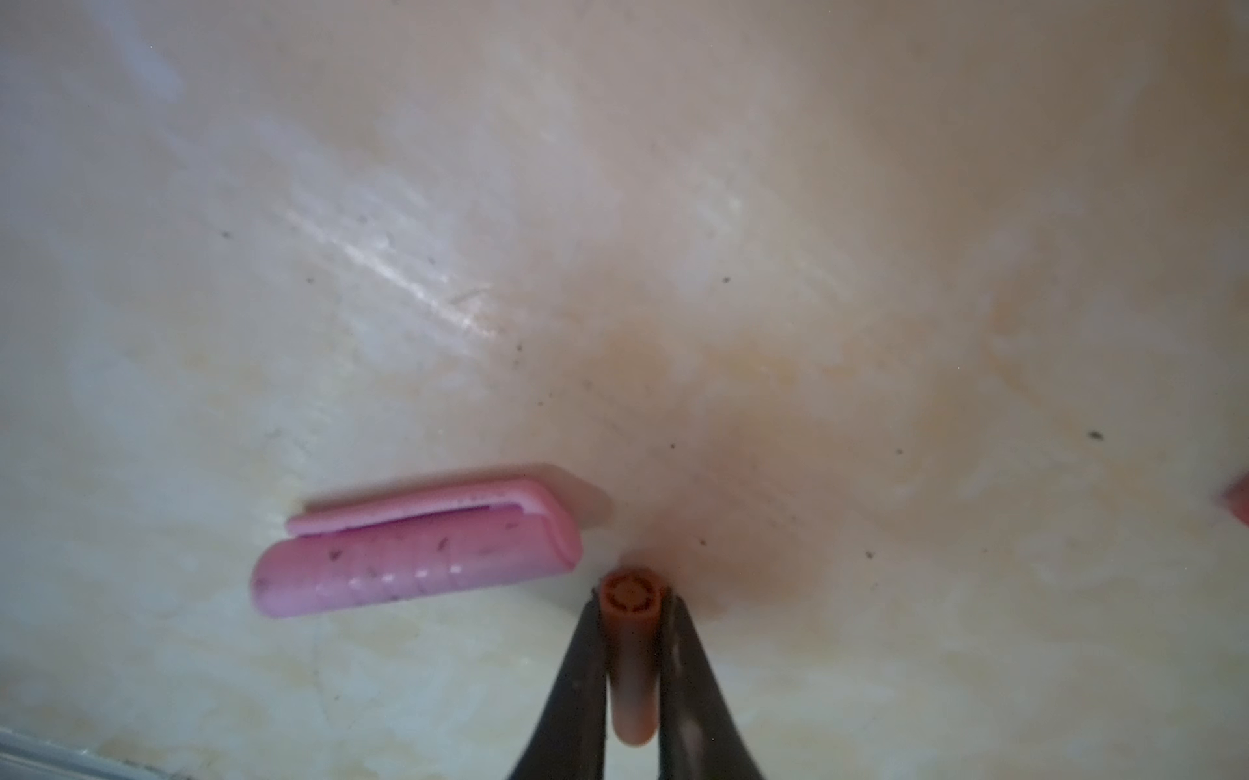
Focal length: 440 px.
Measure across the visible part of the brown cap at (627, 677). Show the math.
Actual size ≈ 3.9 cm
Edge pixels: (622, 741), (636, 566)
Size in the image = sqrt((636 - 622)^2 + (741 - 566)^2) = 176 px
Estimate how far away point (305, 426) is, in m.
0.077
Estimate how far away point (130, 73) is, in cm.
5.5
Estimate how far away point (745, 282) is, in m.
0.067
